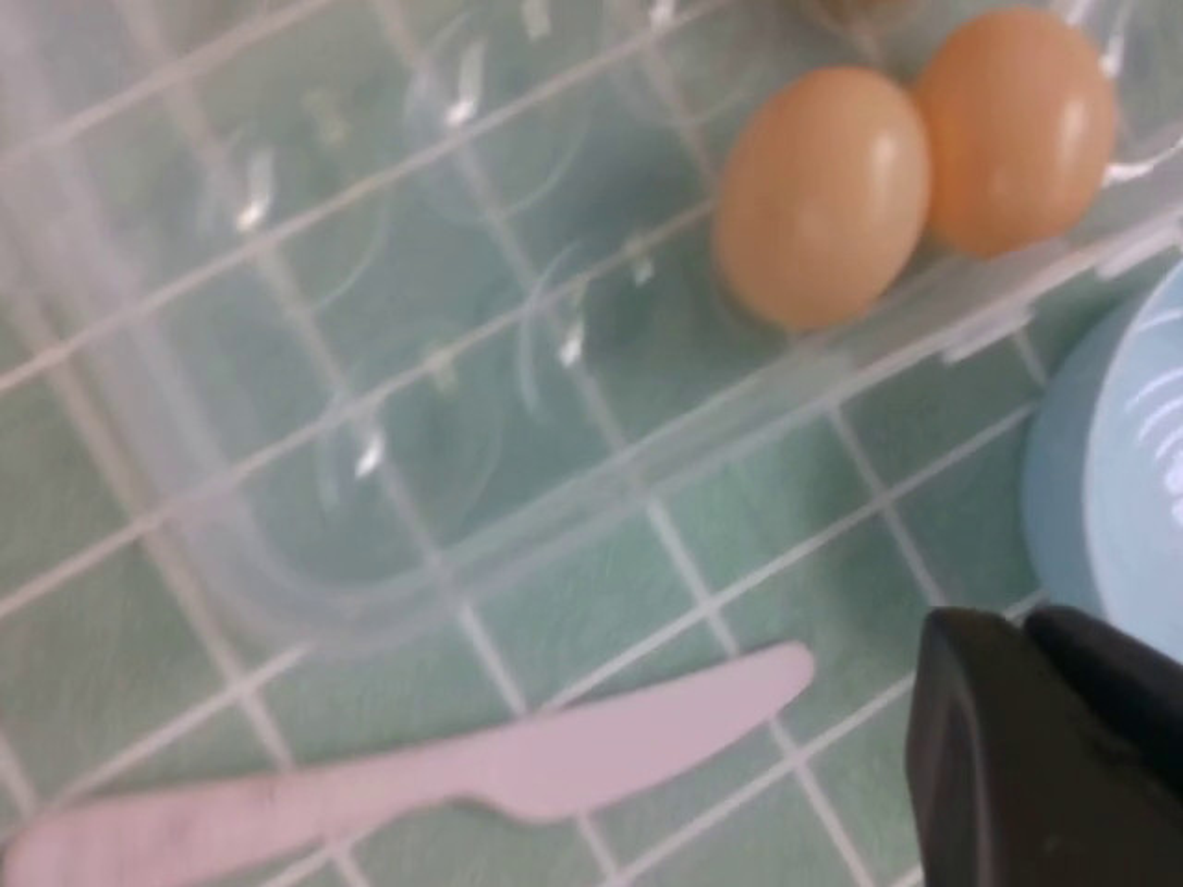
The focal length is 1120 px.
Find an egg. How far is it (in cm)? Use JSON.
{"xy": [823, 194], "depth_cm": 22.9}
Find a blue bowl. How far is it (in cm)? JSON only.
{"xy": [1132, 466], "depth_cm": 28.4}
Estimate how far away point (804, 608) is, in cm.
27.4
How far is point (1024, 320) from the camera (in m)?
0.284
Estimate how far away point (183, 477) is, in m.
0.262
